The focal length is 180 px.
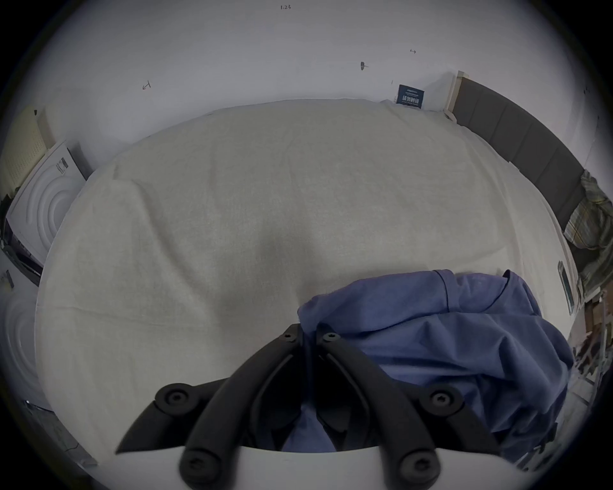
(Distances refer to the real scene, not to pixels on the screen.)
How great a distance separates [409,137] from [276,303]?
0.50 metres

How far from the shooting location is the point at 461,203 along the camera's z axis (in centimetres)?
23.9

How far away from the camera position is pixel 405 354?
12.0 centimetres

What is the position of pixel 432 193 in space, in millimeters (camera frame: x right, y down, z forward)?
(207, -85, 247)

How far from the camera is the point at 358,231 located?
20.4 centimetres

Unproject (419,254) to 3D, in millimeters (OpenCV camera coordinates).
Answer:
(133, 10, 188)

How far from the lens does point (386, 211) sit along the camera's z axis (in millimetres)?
221

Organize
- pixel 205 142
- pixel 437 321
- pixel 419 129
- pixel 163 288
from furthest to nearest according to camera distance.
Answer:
1. pixel 419 129
2. pixel 205 142
3. pixel 163 288
4. pixel 437 321

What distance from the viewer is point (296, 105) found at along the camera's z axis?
0.51 metres

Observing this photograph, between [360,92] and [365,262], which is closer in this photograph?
[365,262]

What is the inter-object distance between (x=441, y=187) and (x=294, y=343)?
1.110ft

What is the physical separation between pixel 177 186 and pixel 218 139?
0.18 meters

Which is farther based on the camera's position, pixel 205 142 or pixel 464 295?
pixel 205 142

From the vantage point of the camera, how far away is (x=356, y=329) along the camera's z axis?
0.395 feet

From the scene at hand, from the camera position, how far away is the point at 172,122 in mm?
571

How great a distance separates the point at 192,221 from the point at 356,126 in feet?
1.39

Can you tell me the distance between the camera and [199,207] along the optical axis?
0.23 meters

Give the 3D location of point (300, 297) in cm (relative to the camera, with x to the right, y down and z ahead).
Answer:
(-0.6, 4.8, 16.4)

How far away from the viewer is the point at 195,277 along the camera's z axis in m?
0.17

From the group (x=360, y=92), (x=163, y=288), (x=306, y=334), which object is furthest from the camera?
(x=360, y=92)

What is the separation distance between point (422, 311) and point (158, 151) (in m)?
0.67

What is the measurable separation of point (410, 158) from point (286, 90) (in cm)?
65.8

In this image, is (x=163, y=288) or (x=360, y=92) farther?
(x=360, y=92)
